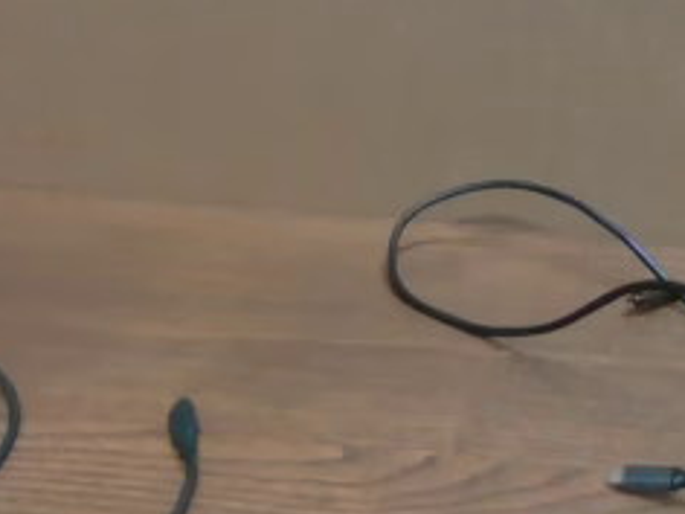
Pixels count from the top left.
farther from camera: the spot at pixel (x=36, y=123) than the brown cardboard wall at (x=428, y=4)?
Yes

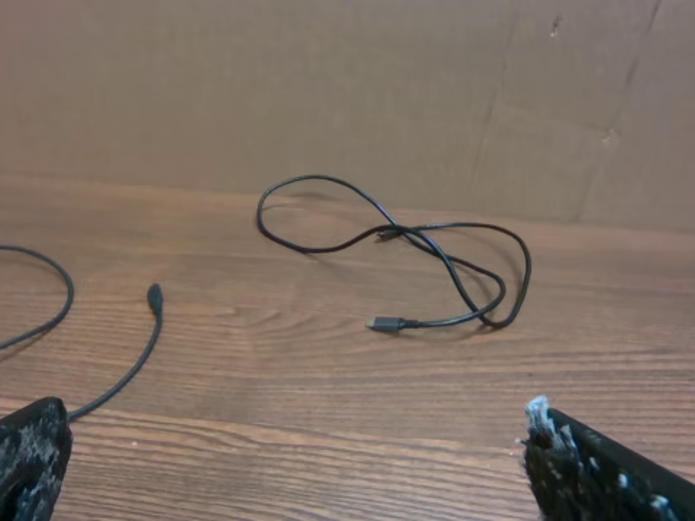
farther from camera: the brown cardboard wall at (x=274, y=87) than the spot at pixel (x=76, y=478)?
Yes

